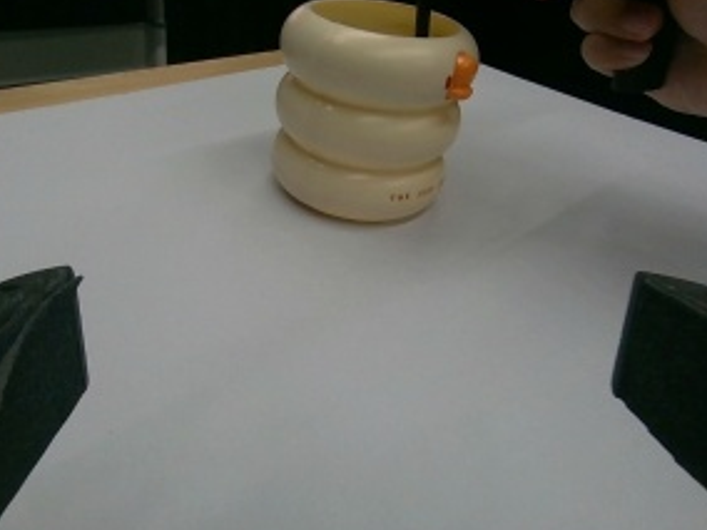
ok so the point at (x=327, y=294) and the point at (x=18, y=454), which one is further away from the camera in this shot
Farther: the point at (x=327, y=294)
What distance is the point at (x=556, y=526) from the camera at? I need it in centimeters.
The camera is 18.1 centimetres from the point at (x=556, y=526).
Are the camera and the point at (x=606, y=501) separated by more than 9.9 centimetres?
yes
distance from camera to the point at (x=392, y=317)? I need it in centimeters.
Approximately 24.8 centimetres.
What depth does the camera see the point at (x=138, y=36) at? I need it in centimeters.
161.0 centimetres, roughly.
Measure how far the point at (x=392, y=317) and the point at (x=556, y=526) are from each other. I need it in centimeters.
Around 10.2 centimetres, point to point.
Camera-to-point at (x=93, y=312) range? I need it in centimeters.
Its depth is about 21.5 centimetres.
